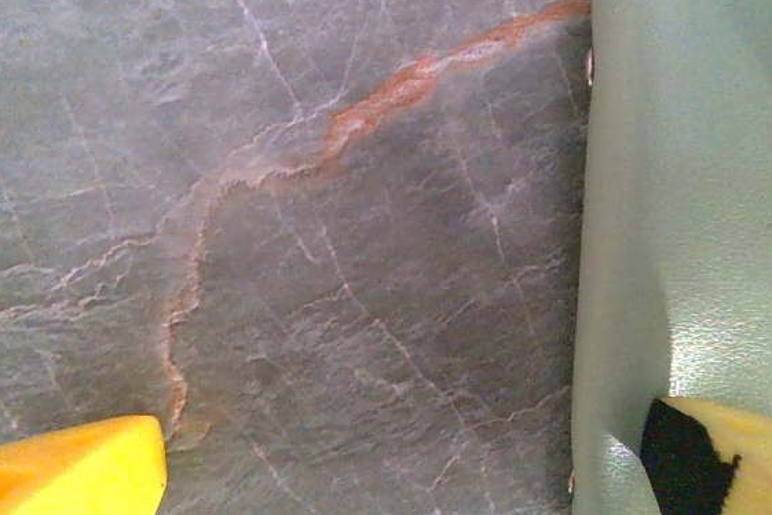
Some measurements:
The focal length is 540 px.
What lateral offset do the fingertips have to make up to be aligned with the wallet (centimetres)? right 4.8
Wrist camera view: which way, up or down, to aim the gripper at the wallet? up
